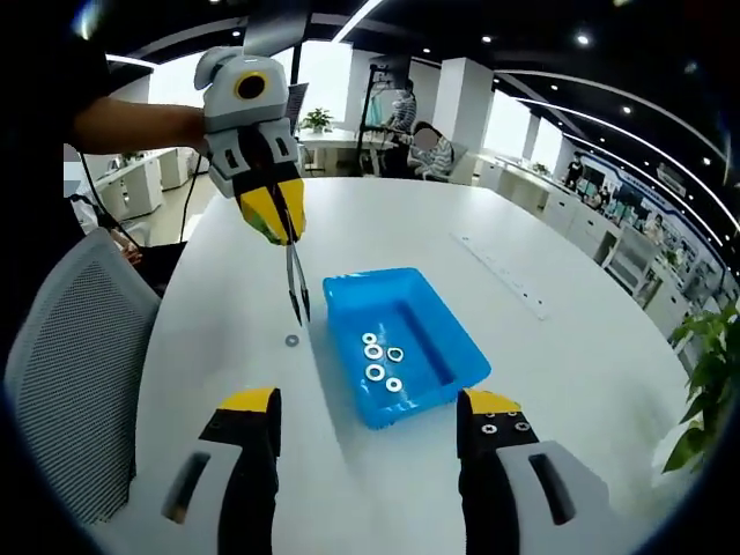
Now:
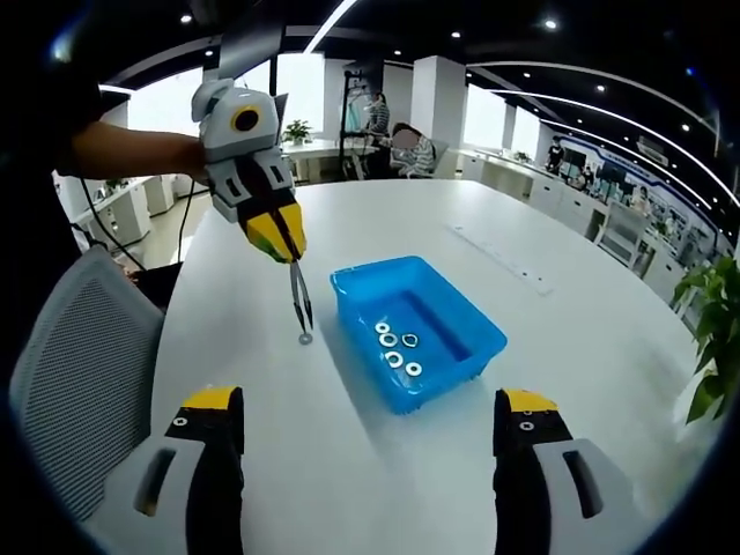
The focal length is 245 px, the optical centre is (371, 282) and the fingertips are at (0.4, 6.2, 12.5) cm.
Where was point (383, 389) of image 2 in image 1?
[359, 401]
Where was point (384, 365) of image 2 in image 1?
[364, 378]
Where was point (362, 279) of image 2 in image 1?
[355, 286]
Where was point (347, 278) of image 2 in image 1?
[340, 284]
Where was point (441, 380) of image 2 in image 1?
[420, 400]
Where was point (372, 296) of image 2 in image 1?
[364, 305]
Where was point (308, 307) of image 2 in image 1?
[305, 297]
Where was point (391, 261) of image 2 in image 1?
[387, 271]
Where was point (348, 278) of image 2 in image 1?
[341, 284]
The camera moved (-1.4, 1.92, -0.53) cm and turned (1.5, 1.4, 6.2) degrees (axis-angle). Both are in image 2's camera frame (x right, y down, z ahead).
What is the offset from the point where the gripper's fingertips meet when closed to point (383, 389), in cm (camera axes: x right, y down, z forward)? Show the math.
Same point in image 1: (359, 401)
Lens distortion: too large to triangulate
Estimated depth ≈ 20.2 cm
Right of the camera ≈ 1.0 cm
Down from the camera ≈ 9.5 cm
Offset = (right, down, depth) - fingertips = (1.0, 9.5, 20.2) - (0.4, 6.2, 12.5) = (0.6, 3.3, 7.7) cm
Between the fingers? no
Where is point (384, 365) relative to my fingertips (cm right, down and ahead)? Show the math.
Same point in image 1: (364, 378)
Lens distortion: too large to triangulate
Estimated depth ≈ 18.0 cm
Right of the camera ≈ 1.0 cm
Down from the camera ≈ 6.4 cm
Offset = (right, down, depth) - fingertips = (1.0, 6.4, 18.0) - (0.4, 6.2, 12.5) = (0.6, 0.2, 5.5) cm
Between the fingers? no
